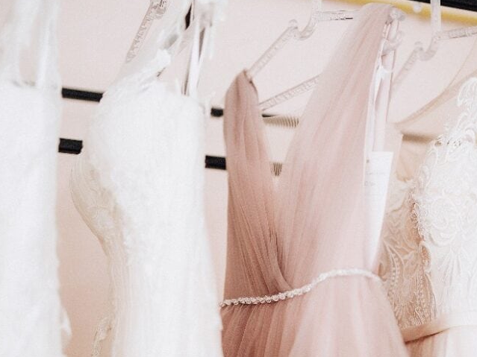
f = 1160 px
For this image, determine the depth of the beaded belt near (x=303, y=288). I'd say 167.8cm.
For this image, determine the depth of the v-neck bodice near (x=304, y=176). I'd say 173.8cm.
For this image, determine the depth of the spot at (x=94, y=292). I'd say 221.1cm.
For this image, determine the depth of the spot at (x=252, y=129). I'd say 185.1cm.
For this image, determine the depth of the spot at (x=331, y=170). I'd say 170.0cm.
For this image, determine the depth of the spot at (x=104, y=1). I'd say 230.3cm.
